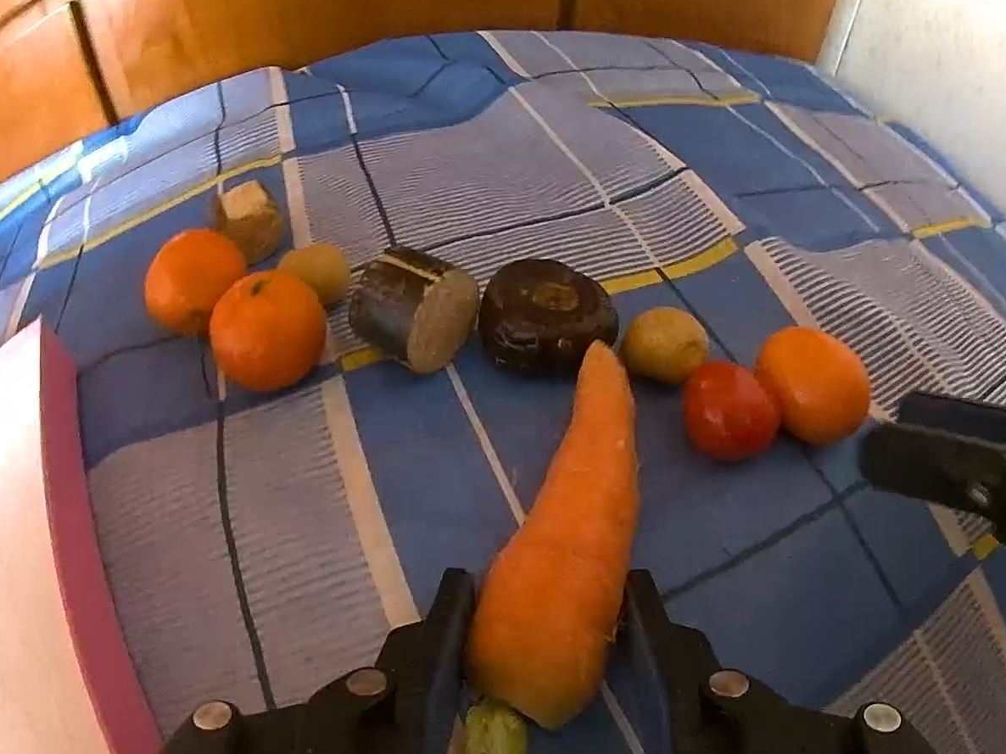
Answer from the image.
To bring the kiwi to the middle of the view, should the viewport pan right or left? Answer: Right
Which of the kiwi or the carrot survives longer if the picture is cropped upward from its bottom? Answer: The kiwi
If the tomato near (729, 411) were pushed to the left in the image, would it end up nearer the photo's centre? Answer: Yes
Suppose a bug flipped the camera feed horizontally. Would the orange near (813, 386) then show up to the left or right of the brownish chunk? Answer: Left
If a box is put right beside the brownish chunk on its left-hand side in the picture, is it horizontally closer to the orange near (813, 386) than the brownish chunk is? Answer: No
